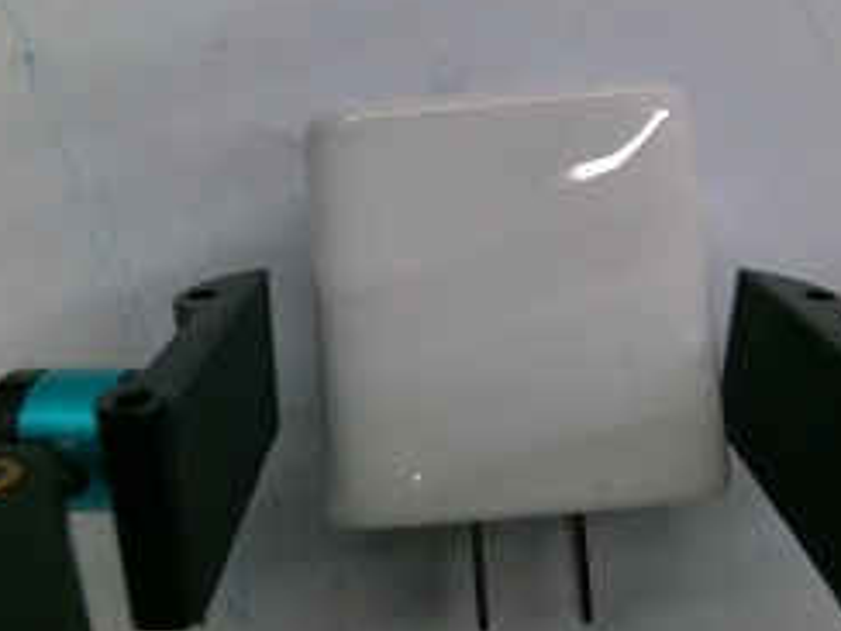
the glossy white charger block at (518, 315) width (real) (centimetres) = 4.4
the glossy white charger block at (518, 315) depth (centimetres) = 8.6
